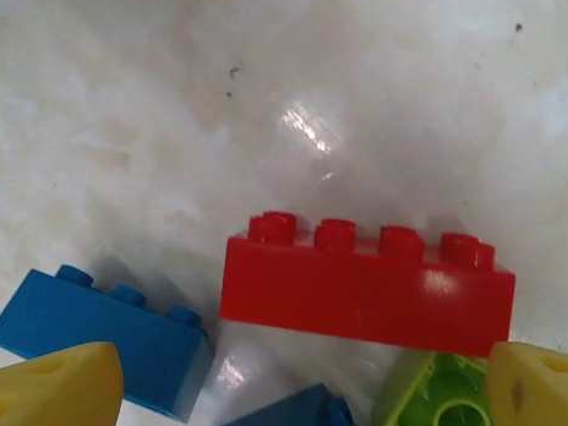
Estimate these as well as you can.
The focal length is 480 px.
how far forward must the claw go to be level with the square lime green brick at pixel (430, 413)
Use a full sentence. Moving straight along its axis, the tool tip reaches the level of the square lime green brick at pixel (430, 413) after 12 millimeters.
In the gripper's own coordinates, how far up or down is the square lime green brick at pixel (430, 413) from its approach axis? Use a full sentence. The up/down offset of the square lime green brick at pixel (430, 413) from the tool axis, in the gripper's frame, is 29 millimeters down.
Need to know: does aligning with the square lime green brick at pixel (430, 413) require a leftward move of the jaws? no
